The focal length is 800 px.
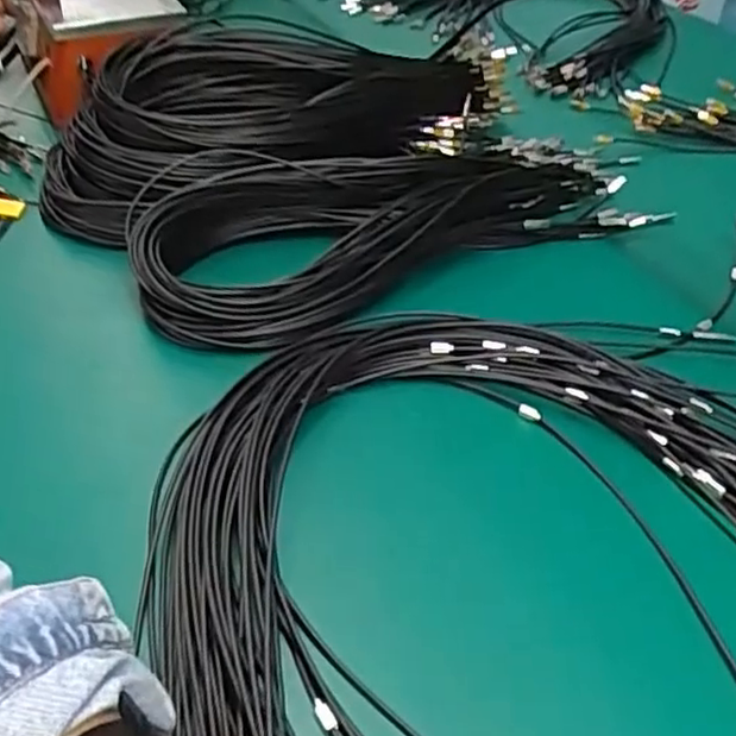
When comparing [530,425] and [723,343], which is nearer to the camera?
[530,425]

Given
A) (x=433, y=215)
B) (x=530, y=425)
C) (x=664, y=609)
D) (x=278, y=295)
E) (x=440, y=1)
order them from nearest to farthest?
1. (x=664, y=609)
2. (x=530, y=425)
3. (x=278, y=295)
4. (x=433, y=215)
5. (x=440, y=1)

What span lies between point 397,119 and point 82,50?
35.5cm

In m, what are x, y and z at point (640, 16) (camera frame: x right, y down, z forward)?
(0.431, -0.558, 1.268)

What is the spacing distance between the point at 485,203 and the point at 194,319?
30.5 centimetres

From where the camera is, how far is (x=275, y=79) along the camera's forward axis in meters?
0.905

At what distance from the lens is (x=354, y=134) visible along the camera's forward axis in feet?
2.757

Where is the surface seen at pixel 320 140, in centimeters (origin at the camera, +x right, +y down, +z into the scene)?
(-4.9, -23.2, 81.8)

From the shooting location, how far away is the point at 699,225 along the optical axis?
818 millimetres

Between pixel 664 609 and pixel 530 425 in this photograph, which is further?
pixel 530 425

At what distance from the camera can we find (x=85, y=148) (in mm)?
797

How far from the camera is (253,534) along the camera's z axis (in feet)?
1.631

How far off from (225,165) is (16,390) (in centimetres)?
31.1

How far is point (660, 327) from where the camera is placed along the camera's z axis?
0.672m

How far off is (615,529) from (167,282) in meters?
0.386

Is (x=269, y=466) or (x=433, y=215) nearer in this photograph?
(x=269, y=466)

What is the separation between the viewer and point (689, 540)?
0.520 meters

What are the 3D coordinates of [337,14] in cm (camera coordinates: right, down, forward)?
(-5.2, -59.1, 133.7)

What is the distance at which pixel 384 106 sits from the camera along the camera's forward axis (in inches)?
34.31

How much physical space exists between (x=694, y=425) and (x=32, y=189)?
670mm

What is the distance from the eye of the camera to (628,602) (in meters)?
0.511

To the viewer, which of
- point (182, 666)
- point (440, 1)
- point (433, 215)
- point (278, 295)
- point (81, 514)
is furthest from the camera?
point (440, 1)
